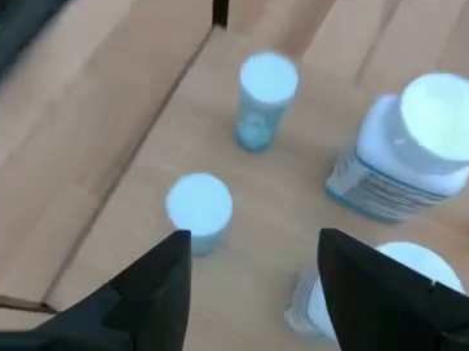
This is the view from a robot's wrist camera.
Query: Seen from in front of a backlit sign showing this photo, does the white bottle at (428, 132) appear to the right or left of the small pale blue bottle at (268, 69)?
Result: right
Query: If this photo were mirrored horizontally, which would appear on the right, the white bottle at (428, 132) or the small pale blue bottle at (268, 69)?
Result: the small pale blue bottle
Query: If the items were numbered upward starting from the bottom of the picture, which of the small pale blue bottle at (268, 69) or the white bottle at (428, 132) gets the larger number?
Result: the small pale blue bottle
